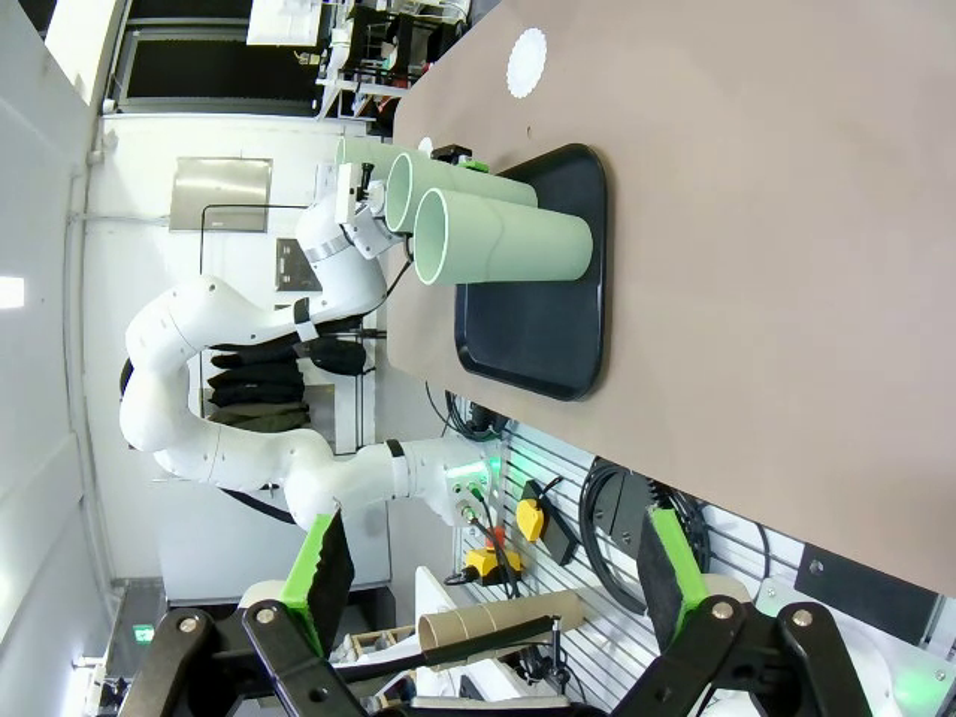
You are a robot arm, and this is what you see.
- What's the actual width across the pale mint-green plastic cup seen at (472, 239)? Tell me briefly.
- 73 mm or so.
- how big is the pale mint-green plastic cup seen at (472, 239) lengthwise
Tell me briefly.
- Estimated 171 mm.
- Tell which is farther away: the pale mint-green plastic cup seen at (472, 239) or the black tray. Answer in a sentence.
- That's the black tray.
